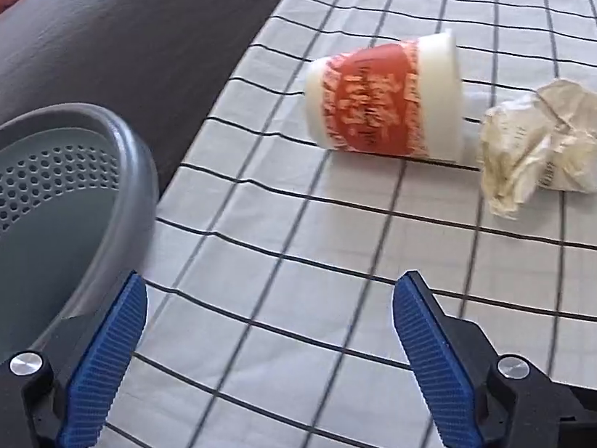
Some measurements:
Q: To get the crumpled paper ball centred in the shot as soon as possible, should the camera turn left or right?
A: Right
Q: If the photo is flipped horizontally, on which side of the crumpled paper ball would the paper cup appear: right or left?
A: Right
